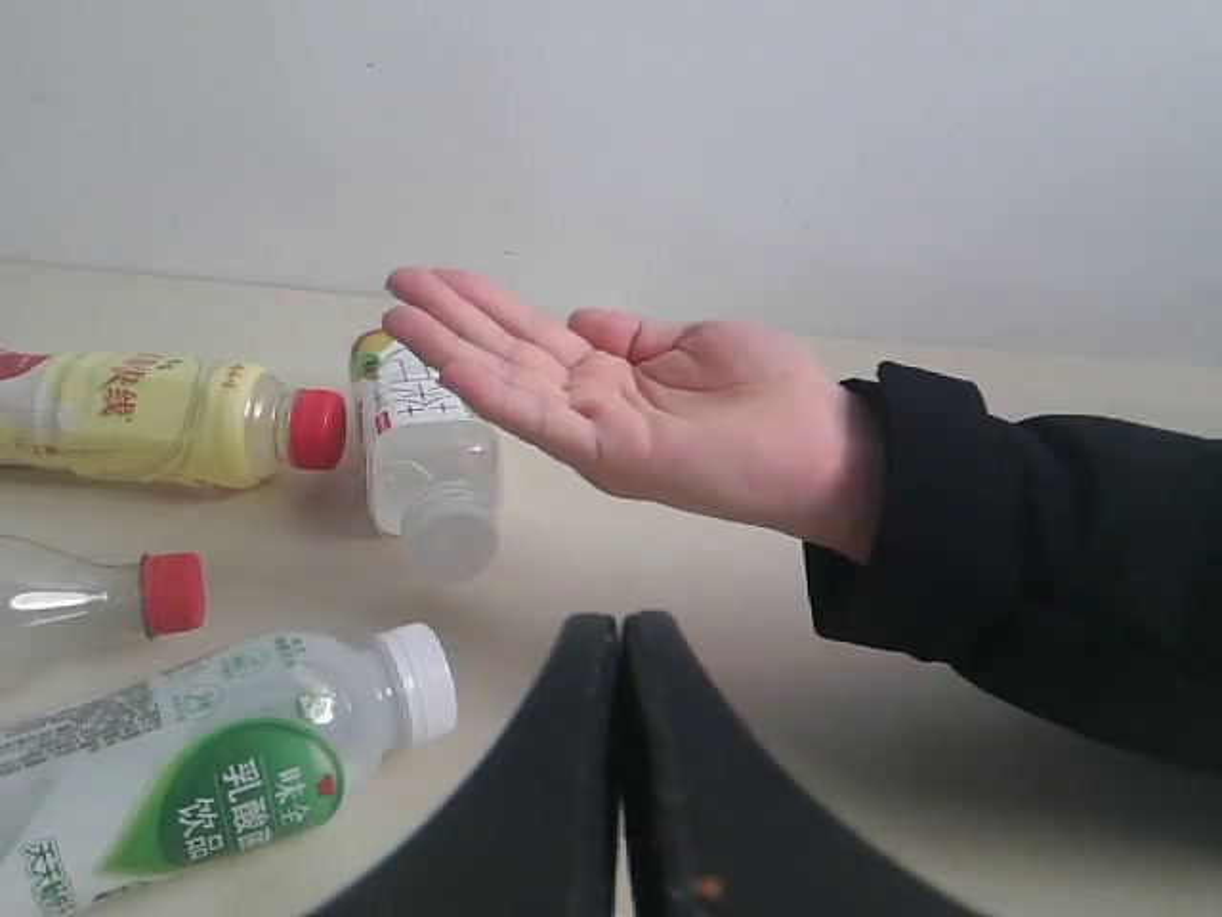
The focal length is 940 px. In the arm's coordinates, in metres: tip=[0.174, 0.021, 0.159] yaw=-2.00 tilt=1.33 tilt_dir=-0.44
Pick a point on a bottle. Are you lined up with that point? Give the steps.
Bottle: at (231, 753)
Where the gripper would land if lowered straight down: below the picture
Error right in the picture ≈ -0.099 m
Error up in the picture ≈ 0.093 m
Picture right, in the arm's axes = (cos(yaw), sin(yaw)) = (cos(-2.00), sin(-2.00)) = (-0.416, -0.909)
Picture up, in the arm's axes = (-sin(yaw), cos(yaw)) = (0.909, -0.416)
Move = error right × picture right + error up × picture up = -0.099 × (-0.416, -0.909) + 0.093 × (0.909, -0.416) = (0.126, 0.051) m
Target = tip + move = (0.174, 0.021) + (0.126, 0.051) = (0.300, 0.072) m
Length of the move = √(0.126² + 0.051²) = 0.136 m
Lined up (within 0.02 m)? 0.136 ≥ 0.02, so no
